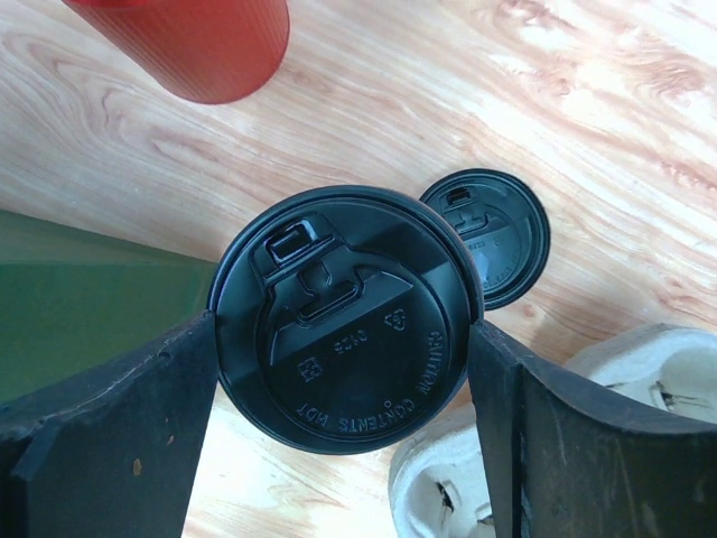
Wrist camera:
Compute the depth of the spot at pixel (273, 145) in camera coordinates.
0.331 metres.
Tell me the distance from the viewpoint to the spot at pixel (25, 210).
0.332 metres.
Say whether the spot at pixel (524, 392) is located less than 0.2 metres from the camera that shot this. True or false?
True.
